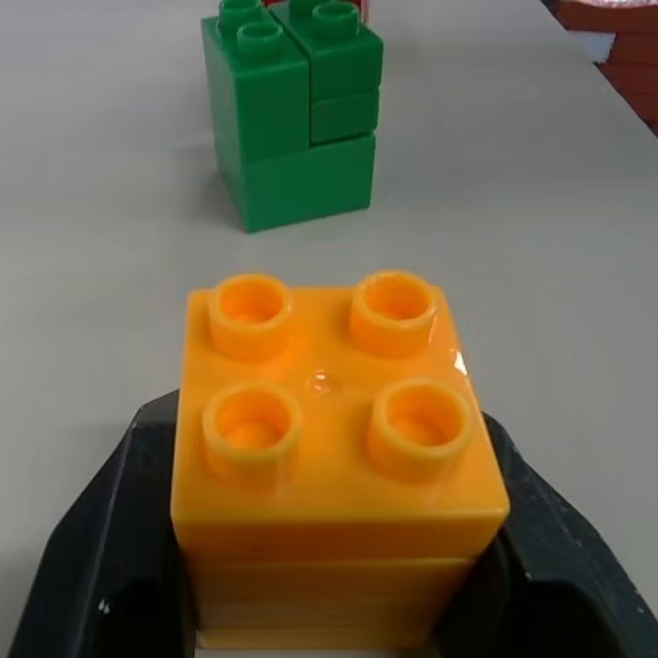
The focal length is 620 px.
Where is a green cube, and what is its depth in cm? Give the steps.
Pixel: (339, 117)
Edges: (311, 124), (376, 110)
Span in the image = √((376 − 311)² + (124 − 110)²) = 66 px
Real span ≈ 1.4 cm
Distance from the camera = focal length × real span ÷ span in the image = 620 × 1.4 ÷ 66 = 13.2 cm
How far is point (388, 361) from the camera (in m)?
0.071
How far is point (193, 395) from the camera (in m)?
0.067
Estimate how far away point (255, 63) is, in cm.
11.8
